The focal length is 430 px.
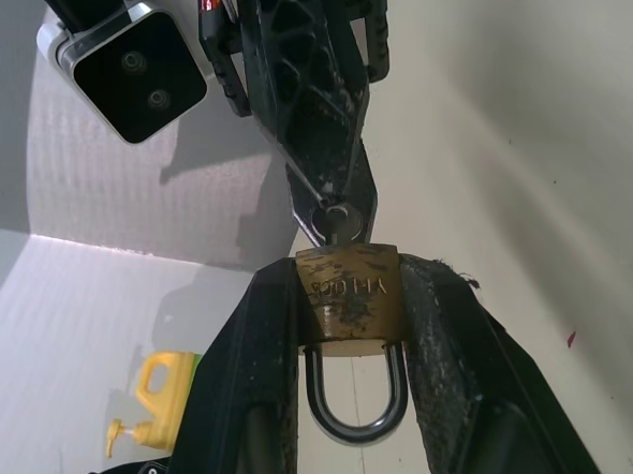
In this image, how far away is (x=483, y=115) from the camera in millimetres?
263

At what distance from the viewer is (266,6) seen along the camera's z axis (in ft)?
0.312

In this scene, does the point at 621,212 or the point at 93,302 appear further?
the point at 93,302

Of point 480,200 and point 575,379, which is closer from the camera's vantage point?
point 575,379

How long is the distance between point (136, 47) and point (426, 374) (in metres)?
0.132

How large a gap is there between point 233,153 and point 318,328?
2.055 feet

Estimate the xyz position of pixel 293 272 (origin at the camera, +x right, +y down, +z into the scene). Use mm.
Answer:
(-5, 8, 89)

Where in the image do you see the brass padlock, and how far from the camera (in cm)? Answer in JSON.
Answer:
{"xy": [349, 297], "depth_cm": 8.8}

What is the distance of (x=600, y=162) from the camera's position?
0.576ft

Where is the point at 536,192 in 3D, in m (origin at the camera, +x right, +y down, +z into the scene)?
(0.109, -0.022, 0.208)

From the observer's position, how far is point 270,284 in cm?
8.1

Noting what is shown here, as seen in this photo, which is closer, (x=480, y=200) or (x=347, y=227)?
(x=347, y=227)

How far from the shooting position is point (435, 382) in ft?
0.231

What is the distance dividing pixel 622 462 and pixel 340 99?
0.521 feet

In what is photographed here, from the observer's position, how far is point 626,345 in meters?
0.152

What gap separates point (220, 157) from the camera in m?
0.683

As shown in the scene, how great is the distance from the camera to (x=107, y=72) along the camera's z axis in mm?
135

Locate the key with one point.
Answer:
[339, 216]
